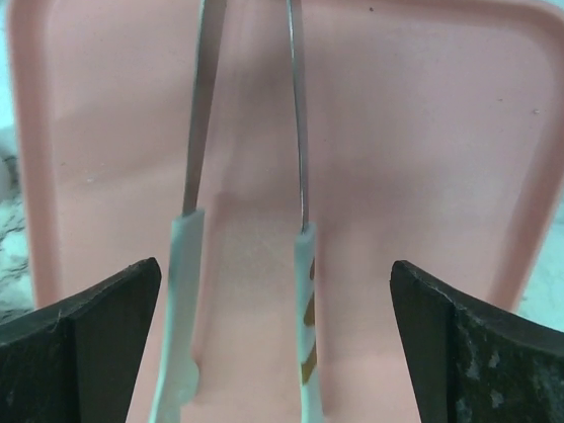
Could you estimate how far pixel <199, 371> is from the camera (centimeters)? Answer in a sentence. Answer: The z-distance from the camera to pixel <199, 371> is 21.4cm.
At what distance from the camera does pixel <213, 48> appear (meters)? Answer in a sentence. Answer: Pixel <213, 48> lies at roughly 0.160m from the camera.
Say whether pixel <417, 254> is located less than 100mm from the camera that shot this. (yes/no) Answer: No.
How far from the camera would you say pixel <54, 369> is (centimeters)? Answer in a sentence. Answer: Pixel <54, 369> is at a depth of 8.0cm.
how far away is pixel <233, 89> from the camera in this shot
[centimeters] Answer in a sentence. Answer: The depth of pixel <233, 89> is 16.4cm.
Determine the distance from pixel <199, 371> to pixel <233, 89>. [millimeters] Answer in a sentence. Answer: Pixel <233, 89> lies at a distance from pixel <199, 371> of about 148mm.
